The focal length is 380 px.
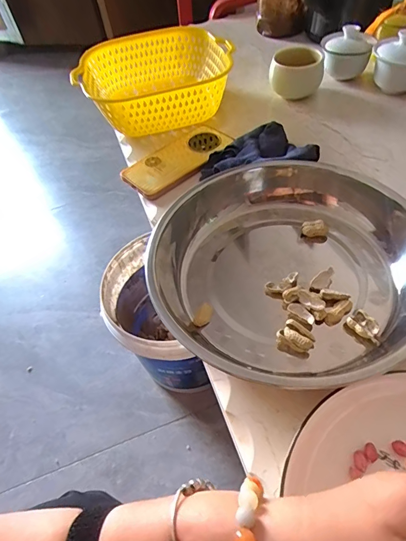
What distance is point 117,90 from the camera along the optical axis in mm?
688

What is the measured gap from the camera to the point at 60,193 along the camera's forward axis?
4.260ft

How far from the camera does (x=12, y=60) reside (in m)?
1.907

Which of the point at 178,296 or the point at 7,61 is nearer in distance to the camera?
the point at 178,296

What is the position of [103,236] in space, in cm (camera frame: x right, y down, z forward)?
(-29.3, -9.9, 110.3)

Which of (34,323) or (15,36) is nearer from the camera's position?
(34,323)

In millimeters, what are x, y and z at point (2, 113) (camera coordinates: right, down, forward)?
(-854, -668, 1597)

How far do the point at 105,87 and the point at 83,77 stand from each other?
0.058m

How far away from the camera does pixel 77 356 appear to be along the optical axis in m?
0.886

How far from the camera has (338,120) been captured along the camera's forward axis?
0.582m

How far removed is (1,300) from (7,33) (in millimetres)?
1645

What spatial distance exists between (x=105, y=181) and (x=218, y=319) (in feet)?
3.652

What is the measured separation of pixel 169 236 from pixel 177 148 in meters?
0.242

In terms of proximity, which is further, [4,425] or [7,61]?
[7,61]

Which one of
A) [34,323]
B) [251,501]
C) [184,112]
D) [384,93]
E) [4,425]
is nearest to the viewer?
[251,501]

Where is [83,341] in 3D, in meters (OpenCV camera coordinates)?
(-0.291, 0.173, 0.910)

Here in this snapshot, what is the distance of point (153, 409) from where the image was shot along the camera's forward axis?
0.797m

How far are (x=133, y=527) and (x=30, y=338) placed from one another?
0.831m

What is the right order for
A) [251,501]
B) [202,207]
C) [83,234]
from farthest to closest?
[83,234] → [202,207] → [251,501]

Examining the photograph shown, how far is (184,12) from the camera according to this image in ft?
4.109

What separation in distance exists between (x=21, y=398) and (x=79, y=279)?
0.337m

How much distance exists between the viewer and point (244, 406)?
12.60 inches

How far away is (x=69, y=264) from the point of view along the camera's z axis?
3.557 ft
